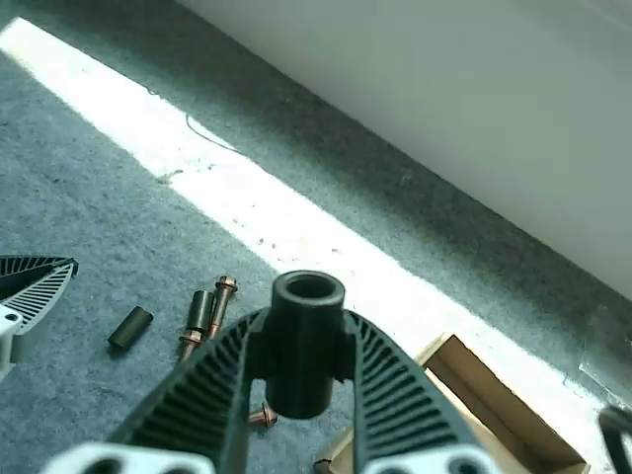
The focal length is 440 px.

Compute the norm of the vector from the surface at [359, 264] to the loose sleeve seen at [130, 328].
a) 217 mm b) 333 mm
a) 217 mm

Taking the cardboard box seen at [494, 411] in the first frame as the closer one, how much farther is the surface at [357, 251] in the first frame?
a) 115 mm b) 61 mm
b) 61 mm

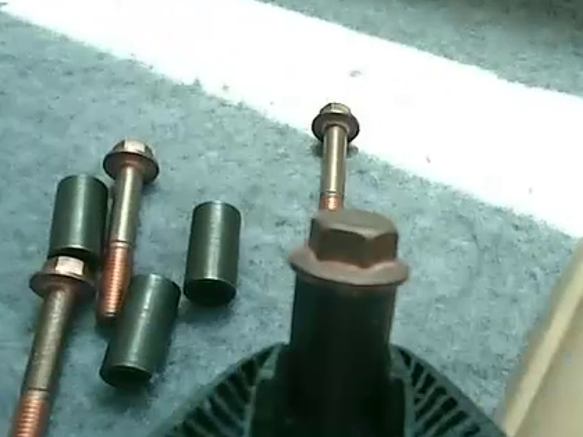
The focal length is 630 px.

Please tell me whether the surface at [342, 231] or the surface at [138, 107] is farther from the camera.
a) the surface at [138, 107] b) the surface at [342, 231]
a) the surface at [138, 107]

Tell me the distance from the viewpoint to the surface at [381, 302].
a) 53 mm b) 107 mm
b) 107 mm

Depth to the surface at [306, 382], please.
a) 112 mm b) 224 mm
a) 112 mm

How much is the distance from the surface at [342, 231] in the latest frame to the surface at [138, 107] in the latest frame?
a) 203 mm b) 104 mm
a) 203 mm

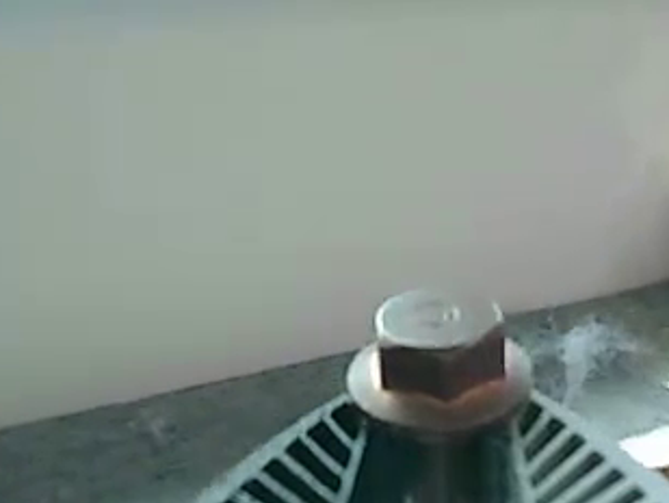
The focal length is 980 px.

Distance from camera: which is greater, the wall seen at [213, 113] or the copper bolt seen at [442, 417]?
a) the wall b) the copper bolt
a) the wall

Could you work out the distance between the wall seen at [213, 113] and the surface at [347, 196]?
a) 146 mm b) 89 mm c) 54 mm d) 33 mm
b) 89 mm

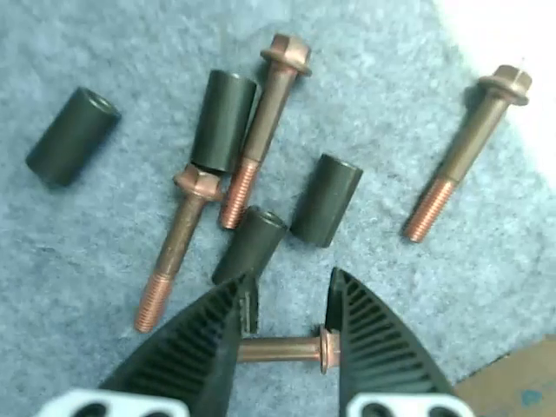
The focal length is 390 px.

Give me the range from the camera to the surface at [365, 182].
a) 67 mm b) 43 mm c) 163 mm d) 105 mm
c) 163 mm

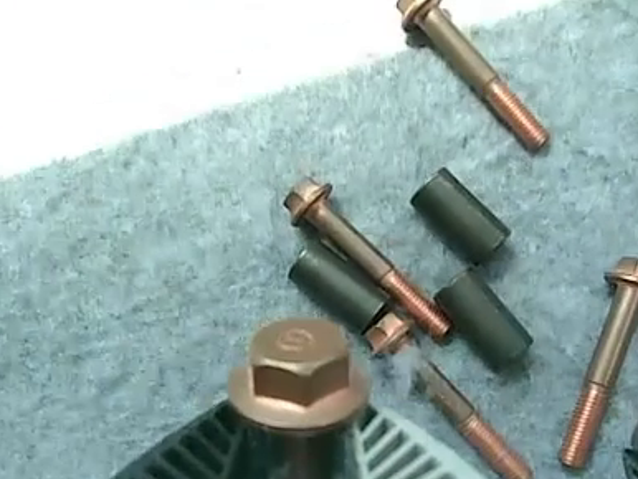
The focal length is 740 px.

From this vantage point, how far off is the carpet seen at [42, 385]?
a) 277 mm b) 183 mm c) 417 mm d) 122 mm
a) 277 mm

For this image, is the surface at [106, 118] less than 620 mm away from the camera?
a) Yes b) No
a) Yes

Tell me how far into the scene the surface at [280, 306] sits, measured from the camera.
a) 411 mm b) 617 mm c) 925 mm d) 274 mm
d) 274 mm

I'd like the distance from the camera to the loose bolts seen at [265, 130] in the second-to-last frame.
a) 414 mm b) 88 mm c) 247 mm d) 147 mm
d) 147 mm

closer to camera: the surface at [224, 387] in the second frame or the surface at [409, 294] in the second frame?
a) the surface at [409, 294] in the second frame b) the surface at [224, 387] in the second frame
b) the surface at [224, 387] in the second frame

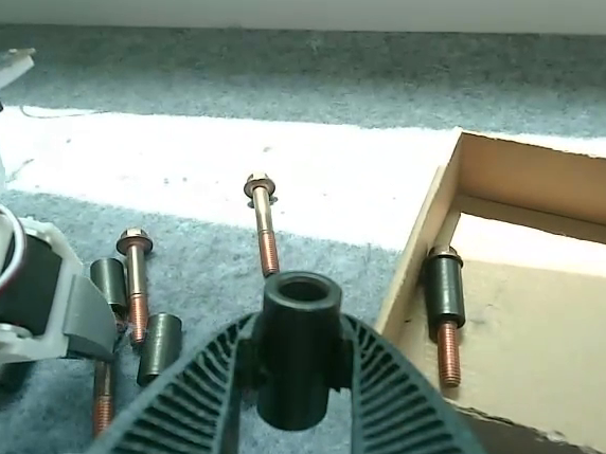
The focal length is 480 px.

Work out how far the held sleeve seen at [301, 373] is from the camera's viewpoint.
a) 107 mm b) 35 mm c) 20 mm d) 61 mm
a) 107 mm

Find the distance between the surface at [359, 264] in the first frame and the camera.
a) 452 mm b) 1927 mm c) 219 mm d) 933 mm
a) 452 mm

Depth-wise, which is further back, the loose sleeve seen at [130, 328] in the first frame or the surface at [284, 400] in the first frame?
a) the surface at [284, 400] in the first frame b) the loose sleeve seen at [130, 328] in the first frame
b) the loose sleeve seen at [130, 328] in the first frame

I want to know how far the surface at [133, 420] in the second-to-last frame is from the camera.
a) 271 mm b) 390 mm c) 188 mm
a) 271 mm

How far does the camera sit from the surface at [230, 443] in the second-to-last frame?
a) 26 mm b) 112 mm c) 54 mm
b) 112 mm

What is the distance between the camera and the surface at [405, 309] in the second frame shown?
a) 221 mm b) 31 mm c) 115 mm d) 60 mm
a) 221 mm

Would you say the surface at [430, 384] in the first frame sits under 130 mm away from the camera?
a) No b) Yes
b) Yes

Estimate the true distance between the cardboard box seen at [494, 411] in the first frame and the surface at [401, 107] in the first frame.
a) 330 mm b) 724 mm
a) 330 mm

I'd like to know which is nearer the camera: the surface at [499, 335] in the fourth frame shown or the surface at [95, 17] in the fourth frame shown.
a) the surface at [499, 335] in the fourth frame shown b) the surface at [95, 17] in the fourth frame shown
b) the surface at [95, 17] in the fourth frame shown

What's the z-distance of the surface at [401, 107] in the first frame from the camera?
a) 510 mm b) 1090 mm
a) 510 mm

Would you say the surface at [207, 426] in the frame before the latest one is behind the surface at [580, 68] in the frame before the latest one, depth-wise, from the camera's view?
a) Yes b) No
b) No

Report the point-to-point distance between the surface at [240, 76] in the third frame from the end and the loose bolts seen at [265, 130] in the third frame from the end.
21 mm.

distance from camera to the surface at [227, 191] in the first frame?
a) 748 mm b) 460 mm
b) 460 mm

